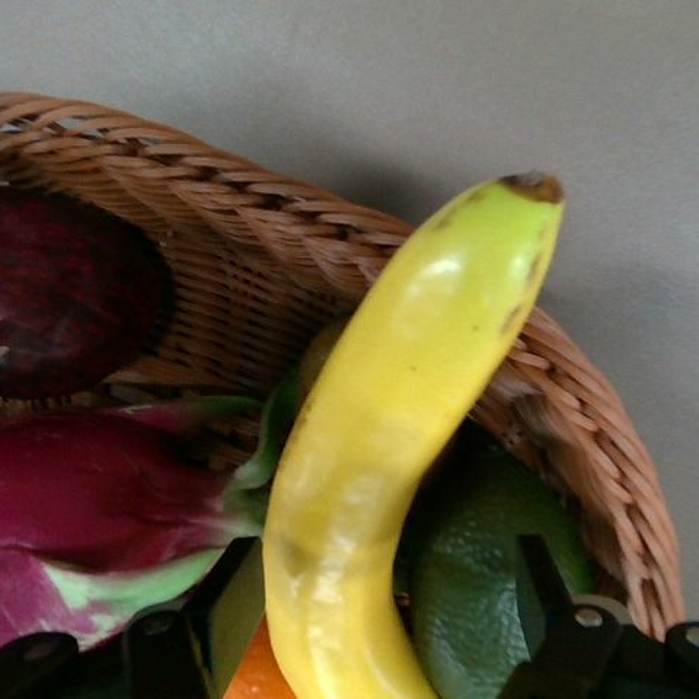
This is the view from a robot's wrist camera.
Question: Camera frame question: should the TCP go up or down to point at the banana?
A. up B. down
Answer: A. up

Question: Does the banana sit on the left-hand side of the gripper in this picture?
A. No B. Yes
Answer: A. No

